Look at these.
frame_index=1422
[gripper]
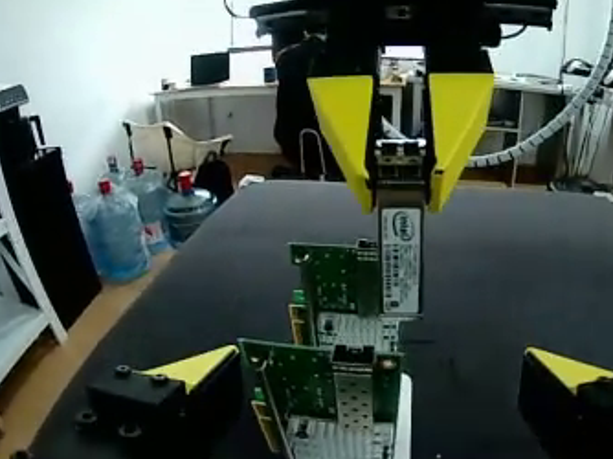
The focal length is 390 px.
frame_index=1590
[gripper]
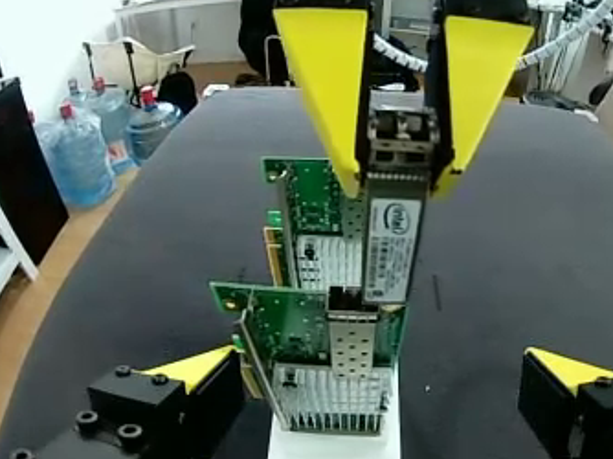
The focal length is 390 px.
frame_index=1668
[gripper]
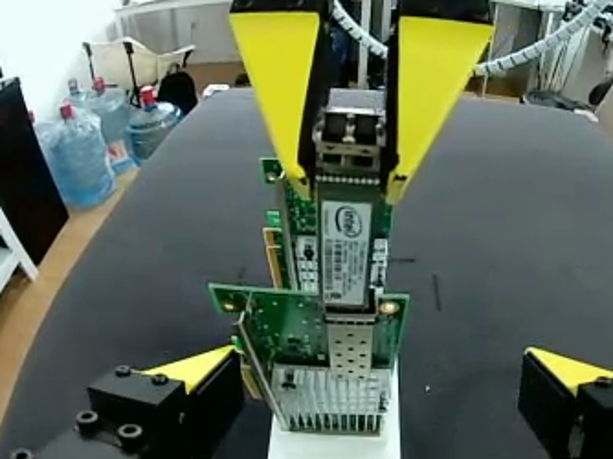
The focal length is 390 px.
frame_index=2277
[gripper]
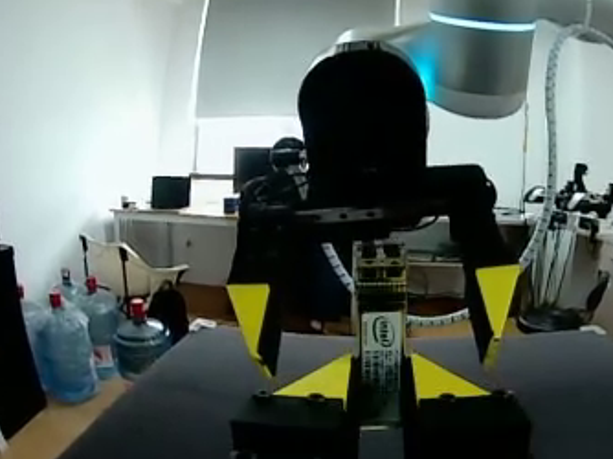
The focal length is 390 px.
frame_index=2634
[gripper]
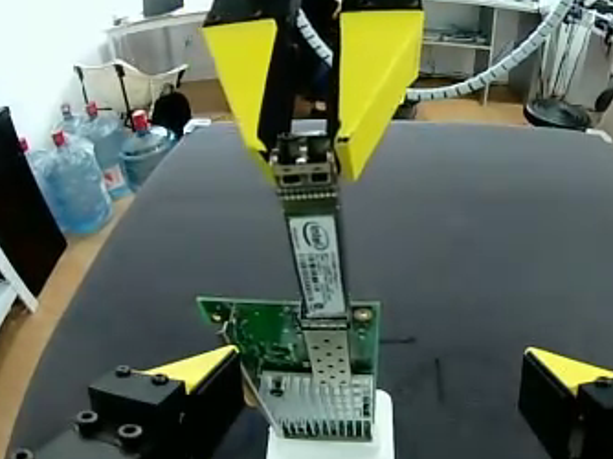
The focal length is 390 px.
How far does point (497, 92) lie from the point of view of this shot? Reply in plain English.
Approximately 2.515 meters.
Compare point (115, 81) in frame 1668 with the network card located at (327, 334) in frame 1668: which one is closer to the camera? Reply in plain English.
The nearer one is the network card located at (327, 334) in frame 1668.
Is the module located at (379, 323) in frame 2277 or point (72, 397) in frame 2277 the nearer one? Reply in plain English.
The closer one is the module located at (379, 323) in frame 2277.
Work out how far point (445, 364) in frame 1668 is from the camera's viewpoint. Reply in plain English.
Around 0.251 meters.
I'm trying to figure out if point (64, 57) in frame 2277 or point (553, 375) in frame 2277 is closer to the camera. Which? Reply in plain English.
The closer one is point (553, 375) in frame 2277.
